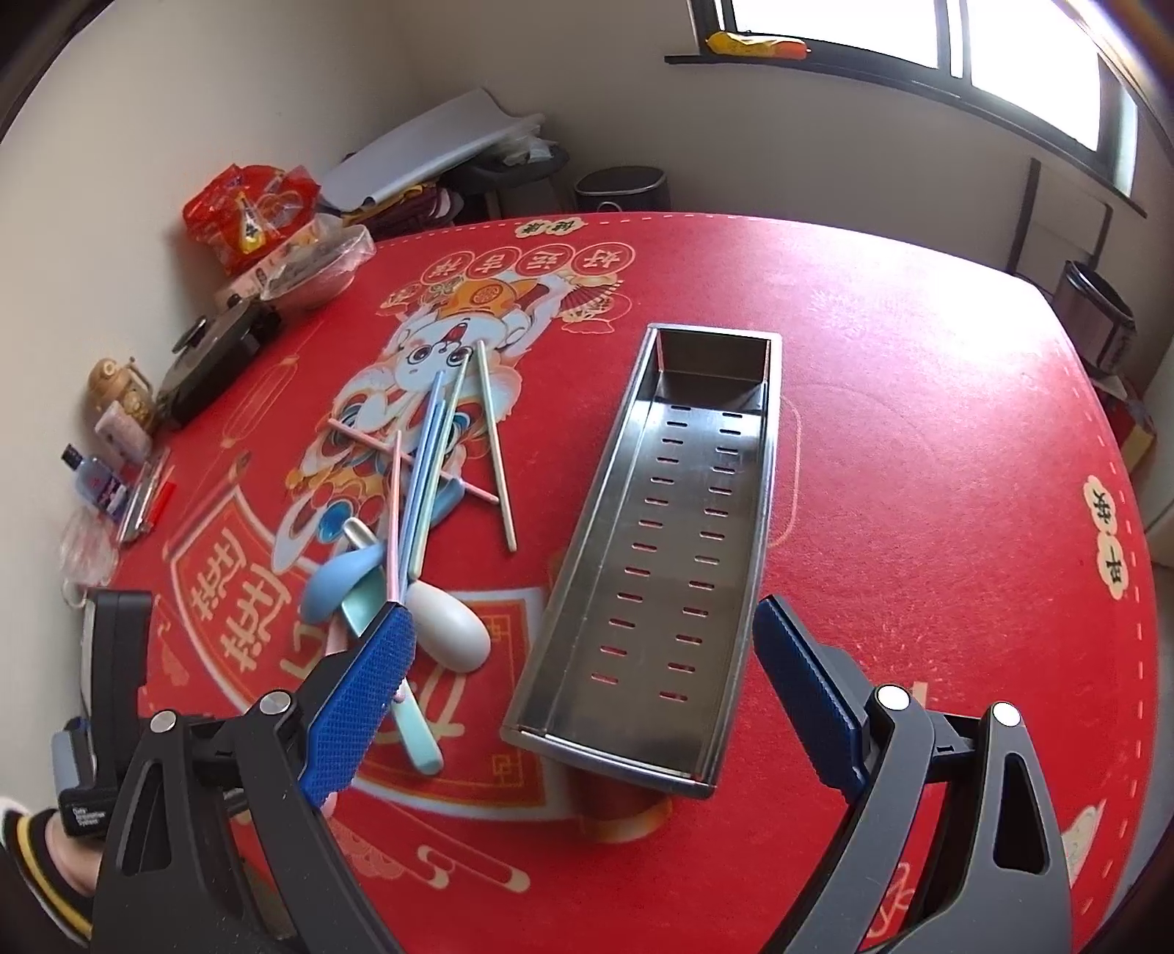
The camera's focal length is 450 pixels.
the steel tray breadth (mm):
95
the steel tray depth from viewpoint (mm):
232
